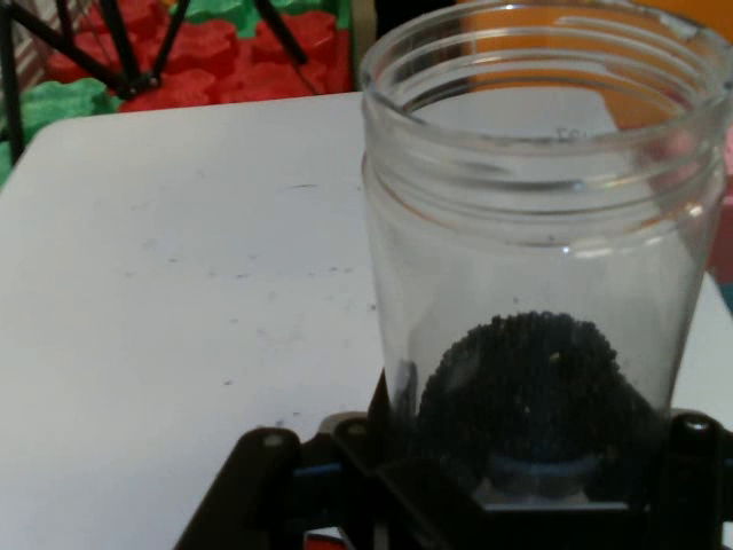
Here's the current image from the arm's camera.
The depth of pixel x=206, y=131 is 71.8 centimetres.
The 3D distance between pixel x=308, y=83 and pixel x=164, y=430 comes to 56.5 centimetres.
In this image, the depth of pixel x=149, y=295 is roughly 53.7 centimetres.
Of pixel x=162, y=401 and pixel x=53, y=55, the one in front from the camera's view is pixel x=162, y=401.
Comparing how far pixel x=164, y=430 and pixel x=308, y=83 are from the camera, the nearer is pixel x=164, y=430.
